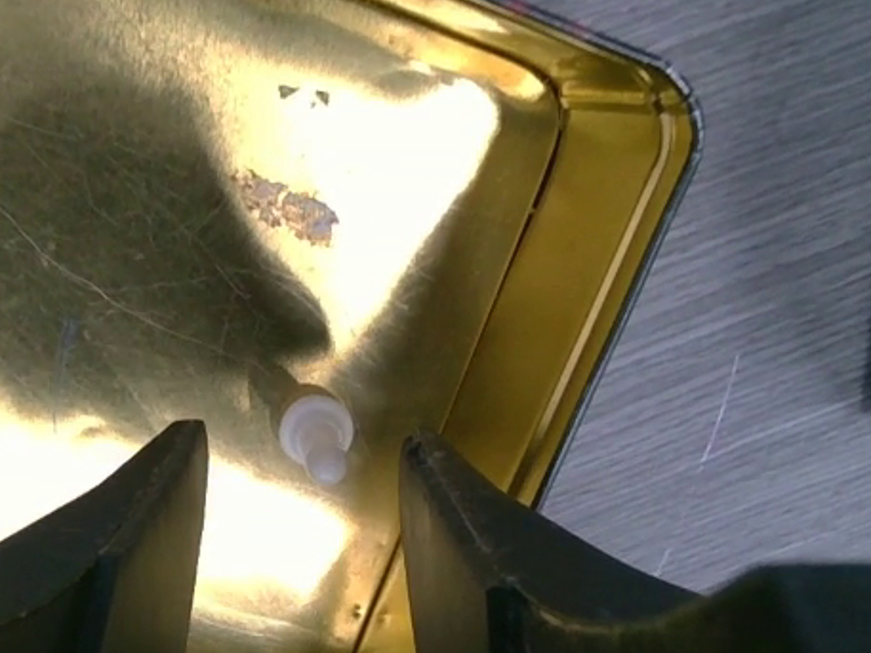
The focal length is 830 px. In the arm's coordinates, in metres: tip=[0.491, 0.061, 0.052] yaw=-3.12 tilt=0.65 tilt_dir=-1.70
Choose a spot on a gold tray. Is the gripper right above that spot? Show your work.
Gold tray: at (29, 160)
Going straight down, the gripper lands at: (282, 393)
Offset right in the image ≈ -0.049 m
Offset up in the image ≈ 0.049 m
Image right, in the arm's axes = (cos(yaw), sin(yaw)) = (cos(-3.12), sin(-3.12)) = (-1.000, -0.022)
Image up, in the arm's axes = (-sin(yaw), cos(yaw)) = (0.022, -1.000)
Move = offset right * image right + offset up * image up = -0.049 * (-1.000, -0.022) + 0.049 * (0.022, -1.000) = (0.050, -0.048) m
Goal = tip + move = (0.491, 0.061) + (0.050, -0.048) = (0.541, 0.013) m
Length of the move = sqrt(0.050^2 + (-0.048)^2) = 0.069 m
Lined up (within 0.02 m)? 0.069 >= 0.02, so no
